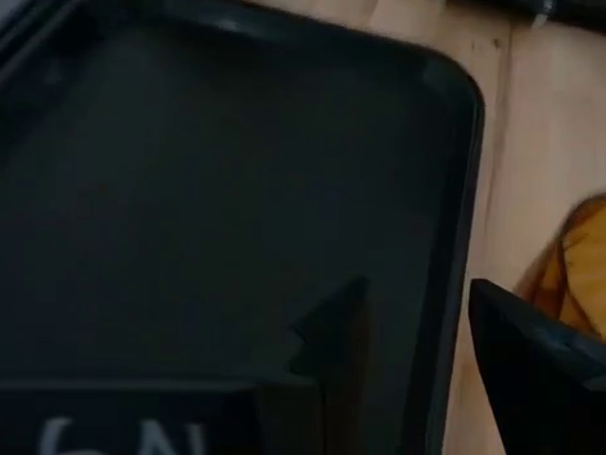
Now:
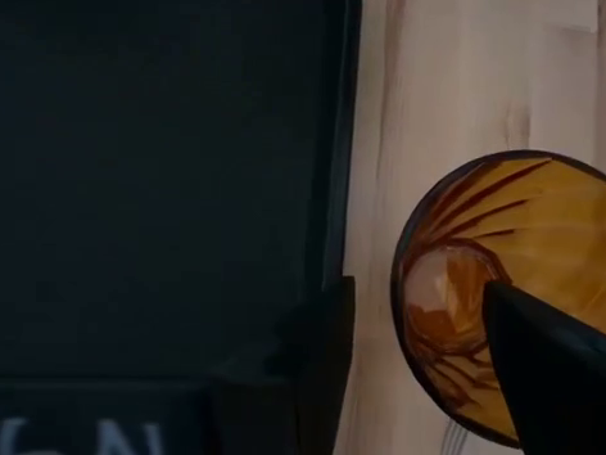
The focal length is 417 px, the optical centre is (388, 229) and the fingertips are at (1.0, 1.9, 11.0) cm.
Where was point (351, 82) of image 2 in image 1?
[473, 167]
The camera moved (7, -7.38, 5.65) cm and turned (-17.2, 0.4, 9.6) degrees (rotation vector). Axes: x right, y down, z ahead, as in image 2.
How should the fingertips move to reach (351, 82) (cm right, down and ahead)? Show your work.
In image 1: (473, 167)
Lens distortion: small
Corrected for the turn = (473, 167) rotated by (17.2, -0.4, -9.6) degrees = (455, 14)
Shift in x = 455 − 351 = 104 px
Pixels from centre = 455 − 388 = 67 px
Depth = (focal length × move right − pixels from centre × move ahead) / shift = (417 × 7 − 67 × 5.65) / 104 = (2919 − 378.55) / 104 = 2540.45 / 104 = 24.4 cm
Right of the camera = (x − centre x) × depth / focal length = (351 − 388) × 24.4 / 417 = -2.2 cm
Down from the camera = (y − centre y) × depth / focal length = (82 − 229) × 24.4 / 417 = -8.6 cm
Offset = (right, down, depth) − fingertips = (-2.2, -8.6, 24.4) − (1.0, 1.9, 11.0) = (-3.2, -10.5, 13.4) cm
Would closing now pinch that exact spot? no
